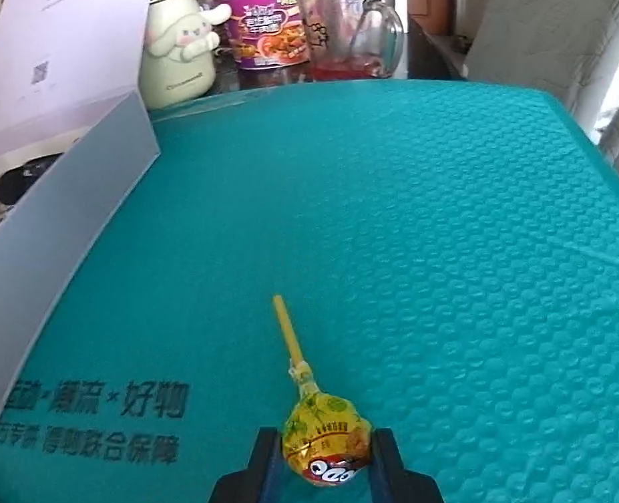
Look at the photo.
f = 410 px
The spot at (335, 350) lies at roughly 14.5 cm from the camera.
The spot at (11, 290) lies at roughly 15.9 cm from the camera.
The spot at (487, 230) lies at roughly 17.7 cm from the camera.
